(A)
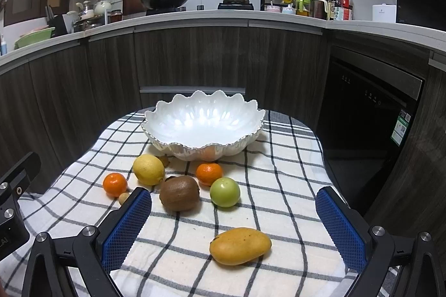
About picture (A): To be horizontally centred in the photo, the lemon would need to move right.
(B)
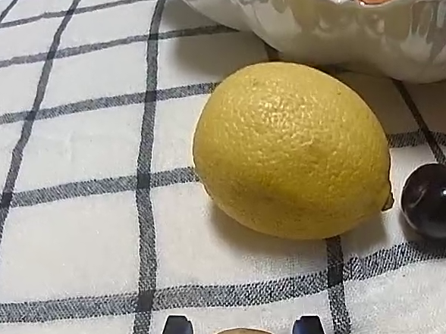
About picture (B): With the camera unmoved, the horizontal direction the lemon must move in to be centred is left.
